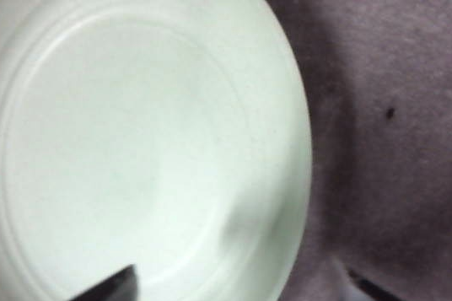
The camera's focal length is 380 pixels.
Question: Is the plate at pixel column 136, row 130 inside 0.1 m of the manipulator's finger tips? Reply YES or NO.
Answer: YES.

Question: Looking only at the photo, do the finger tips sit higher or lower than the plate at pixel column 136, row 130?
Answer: Lower.

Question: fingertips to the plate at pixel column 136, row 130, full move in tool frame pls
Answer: 0.046 m left, 0.040 m up, 0.059 m forward.

